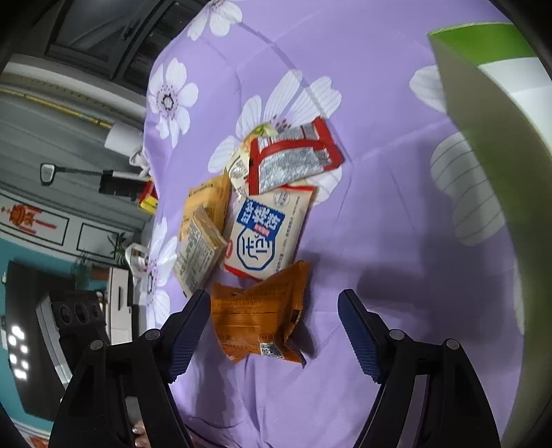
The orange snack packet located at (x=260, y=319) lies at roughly 5.1 in from the camera.
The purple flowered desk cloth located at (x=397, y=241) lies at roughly 4.6 in from the camera.
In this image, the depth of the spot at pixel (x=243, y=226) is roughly 7.6 in.
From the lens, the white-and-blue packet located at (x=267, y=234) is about 7.0 in away.
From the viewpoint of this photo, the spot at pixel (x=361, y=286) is 5.0 in away.
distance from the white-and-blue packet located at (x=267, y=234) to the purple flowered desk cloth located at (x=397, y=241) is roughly 4.0 in
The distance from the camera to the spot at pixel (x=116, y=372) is 2.2 in.
